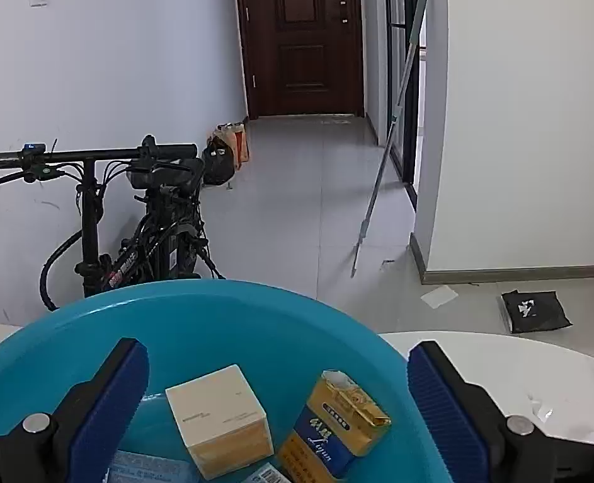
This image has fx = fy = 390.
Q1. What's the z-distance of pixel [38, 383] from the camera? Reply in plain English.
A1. The camera sees pixel [38, 383] at a depth of 10 in.

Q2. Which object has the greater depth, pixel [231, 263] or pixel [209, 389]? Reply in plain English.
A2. Out of pixel [231, 263] and pixel [209, 389], the one further from the camera is pixel [231, 263].

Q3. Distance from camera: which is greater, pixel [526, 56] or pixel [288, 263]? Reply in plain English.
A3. Of the two, pixel [526, 56] and pixel [288, 263], the farther is pixel [288, 263].

